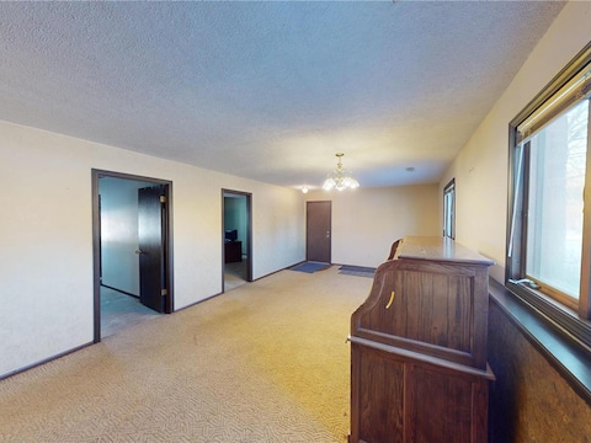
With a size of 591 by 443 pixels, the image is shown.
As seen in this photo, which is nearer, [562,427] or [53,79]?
[562,427]

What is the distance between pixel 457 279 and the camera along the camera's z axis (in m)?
1.19

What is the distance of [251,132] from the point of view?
2.43 m

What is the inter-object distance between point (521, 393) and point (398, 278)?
734mm

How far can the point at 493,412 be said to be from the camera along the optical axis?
1.39m

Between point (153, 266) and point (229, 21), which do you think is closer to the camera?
point (229, 21)

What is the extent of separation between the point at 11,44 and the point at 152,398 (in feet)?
7.78

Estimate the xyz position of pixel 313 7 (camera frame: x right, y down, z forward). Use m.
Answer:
(0.07, -0.86, 1.00)

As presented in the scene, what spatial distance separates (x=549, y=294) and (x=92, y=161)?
395 cm

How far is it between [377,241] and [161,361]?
5407 millimetres

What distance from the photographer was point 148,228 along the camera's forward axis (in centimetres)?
389

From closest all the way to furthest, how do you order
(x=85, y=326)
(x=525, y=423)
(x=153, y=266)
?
(x=525, y=423)
(x=85, y=326)
(x=153, y=266)

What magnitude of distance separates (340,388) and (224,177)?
12.5 feet

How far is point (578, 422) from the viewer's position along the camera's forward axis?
0.76 metres

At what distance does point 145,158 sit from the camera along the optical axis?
10.9 ft

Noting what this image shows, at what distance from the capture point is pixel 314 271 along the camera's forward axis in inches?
248

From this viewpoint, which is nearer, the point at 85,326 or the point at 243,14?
the point at 243,14

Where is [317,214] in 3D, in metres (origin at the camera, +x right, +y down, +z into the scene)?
(0.66, -0.20, 7.37)

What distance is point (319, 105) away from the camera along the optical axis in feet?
6.03

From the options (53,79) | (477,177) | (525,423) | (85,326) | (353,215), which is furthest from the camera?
(353,215)

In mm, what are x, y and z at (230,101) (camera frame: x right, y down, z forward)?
(-460, -862, 1799)

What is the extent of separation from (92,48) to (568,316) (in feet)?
8.00

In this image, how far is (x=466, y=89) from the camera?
158 centimetres
